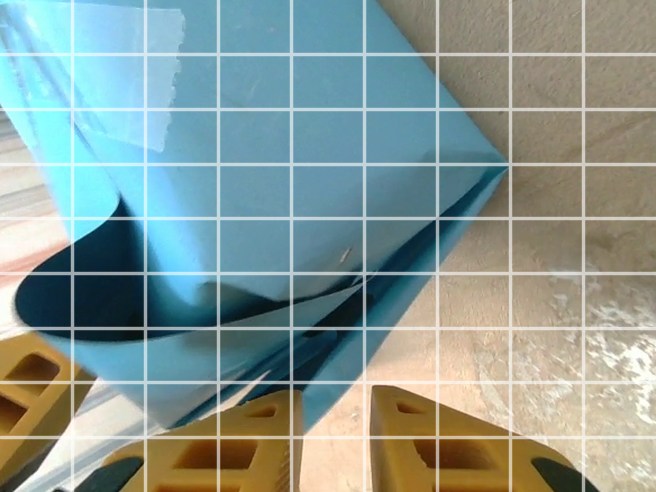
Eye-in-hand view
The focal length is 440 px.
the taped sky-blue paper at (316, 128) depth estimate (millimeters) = 84
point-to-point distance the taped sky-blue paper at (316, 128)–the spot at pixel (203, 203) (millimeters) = 25
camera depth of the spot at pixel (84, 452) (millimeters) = 615
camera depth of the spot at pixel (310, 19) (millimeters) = 91
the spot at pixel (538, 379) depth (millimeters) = 114
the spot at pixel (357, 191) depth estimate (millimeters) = 83
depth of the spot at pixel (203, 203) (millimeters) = 76
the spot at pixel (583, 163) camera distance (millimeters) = 84
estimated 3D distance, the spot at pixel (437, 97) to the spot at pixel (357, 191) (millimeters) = 30
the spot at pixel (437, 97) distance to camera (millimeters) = 94
